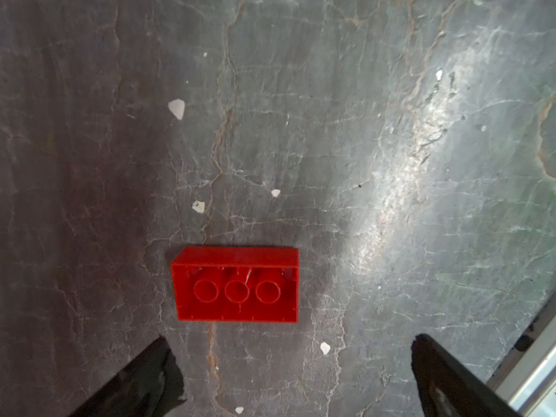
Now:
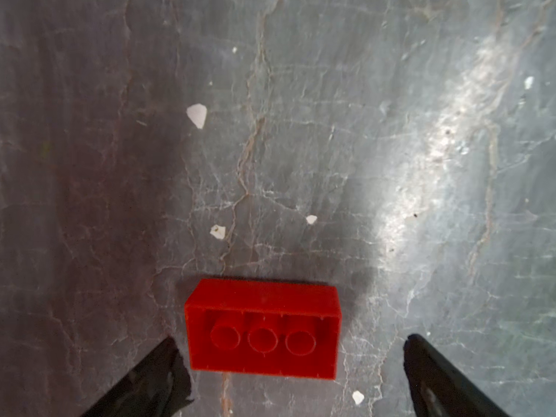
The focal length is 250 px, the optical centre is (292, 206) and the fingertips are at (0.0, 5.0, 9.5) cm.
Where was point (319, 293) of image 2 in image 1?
[284, 252]
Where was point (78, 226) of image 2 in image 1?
[79, 207]
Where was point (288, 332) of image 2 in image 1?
[257, 283]
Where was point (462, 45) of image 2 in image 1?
[385, 47]
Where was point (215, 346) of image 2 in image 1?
[197, 299]
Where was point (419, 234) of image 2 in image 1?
[364, 201]
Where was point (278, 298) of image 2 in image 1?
[249, 256]
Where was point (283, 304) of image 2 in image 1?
[253, 260]
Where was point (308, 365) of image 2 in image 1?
[275, 311]
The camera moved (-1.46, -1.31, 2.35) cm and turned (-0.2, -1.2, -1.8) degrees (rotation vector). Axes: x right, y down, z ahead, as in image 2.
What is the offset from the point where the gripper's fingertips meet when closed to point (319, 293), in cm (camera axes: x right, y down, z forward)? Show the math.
Match in image 1: (284, 252)
Lens distortion: small
With the camera's turn undone = (284, 252) rotated by (0.2, 1.2, 1.8) degrees = (288, 251)
Disparity in y = 251 − 293 = -42 px
Pixels from centre = 251 − 206 = 45 px
Depth = (focal length × move down − pixels from centre × move ahead) / disparity = (250 × (-1.31) − 45 × 2.35) / (-42) = (-327.5 − 105.75) / (-42) = -433.25 / (-42) = 10.3 cm
Right of the camera ≈ 1.1 cm
Down from the camera ≈ 3.3 cm
From the fingertips = (right, down, depth) − fingertips = (1.1, 3.3, 10.3) − (0.0, 5.0, 9.5) = (1.1, -1.7, 0.8) cm
Between the fingers? maybe
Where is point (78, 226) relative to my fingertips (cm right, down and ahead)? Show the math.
Match in image 1: (79, 207)
Lens distortion: small
With the camera's turn undone = (79, 207) rotated by (0.2, 1.2, 1.8) degrees = (88, 200)
Disparity in y = 200 − 226 = -26 px
Pixels from centre = 200 − 206 = -6 px
Depth = (focal length × move down − pixels from centre × move ahead) / disparity = (250 × (-1.31) − (-6) × 2.35) / (-26) = (-327.5 − (-14.1)) / (-26) = -313.4 / (-26) = 12.1 cm
Right of the camera = (x − centre x) × depth / focal length = (78 − 292) × 12.1 / 250 = -10.4 cm
Down from the camera = (y − centre y) × depth / focal length = (226 − 206) × 12.1 / 250 = 1.0 cm
From the fingertips = (right, down, depth) − fingertips = (-10.4, 1.0, 12.1) − (0.0, 5.0, 9.5) = (-10.4, -4.0, 2.6) cm
Between the fingers? no
